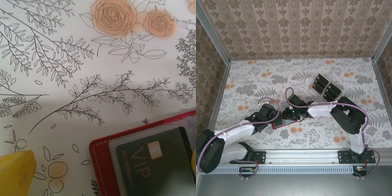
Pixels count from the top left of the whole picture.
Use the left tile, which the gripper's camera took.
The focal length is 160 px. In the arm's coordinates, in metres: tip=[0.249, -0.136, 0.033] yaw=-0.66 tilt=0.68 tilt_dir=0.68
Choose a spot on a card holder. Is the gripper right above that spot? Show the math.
Card holder: pixel (100, 165)
Going straight down, the gripper lands at: (110, 153)
Gap right in the image ~ -0.007 m
Gap up in the image ~ -0.008 m
Image right, in the arm's axes = (cos(yaw), sin(yaw)) = (cos(-0.66), sin(-0.66)) = (0.790, -0.613)
Image up, in the arm's axes = (-sin(yaw), cos(yaw)) = (0.613, 0.790)
Move = gap right * image right + gap up * image up = -0.007 * (0.790, -0.613) + (-0.008) * (0.613, 0.790) = (-0.010, -0.002) m
Target = tip + move = (0.249, -0.136) + (-0.010, -0.002) = (0.239, -0.138) m
Distance to move = sqrt((-0.010)**2 + (-0.002)**2) = 0.010 m
Lined up (within 0.02 m)? 0.010 < 0.02, so yes
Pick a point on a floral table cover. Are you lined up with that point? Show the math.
Floral table cover: pixel (60, 61)
Going straight down, the gripper lands at: (110, 153)
Gap right in the image ~ -0.037 m
Gap up in the image ~ 0.067 m
Image right, in the arm's axes = (cos(yaw), sin(yaw)) = (cos(-0.66), sin(-0.66)) = (0.790, -0.613)
Image up, in the arm's axes = (-sin(yaw), cos(yaw)) = (0.613, 0.790)
Move = gap right * image right + gap up * image up = -0.037 * (0.790, -0.613) + 0.067 * (0.613, 0.790) = (0.012, 0.076) m
Target = tip + move = (0.249, -0.136) + (0.012, 0.076) = (0.261, -0.060) m
Distance to move = sqrt(0.012**2 + 0.076**2) = 0.077 m
Lined up (within 0.02 m)? 0.077 >= 0.02, so no
